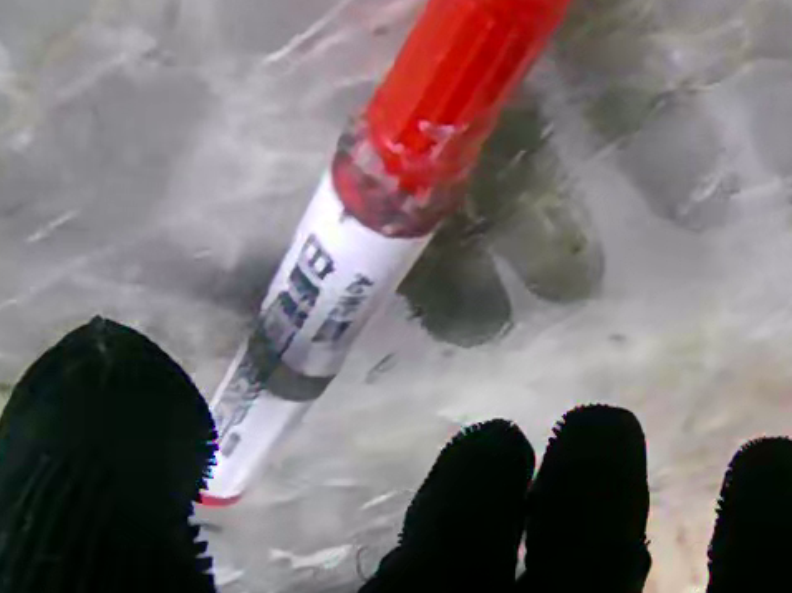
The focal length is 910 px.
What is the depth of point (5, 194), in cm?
10.3
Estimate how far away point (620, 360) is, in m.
0.173
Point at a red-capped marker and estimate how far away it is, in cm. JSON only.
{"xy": [492, 12], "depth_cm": 7.5}
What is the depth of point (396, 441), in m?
0.196
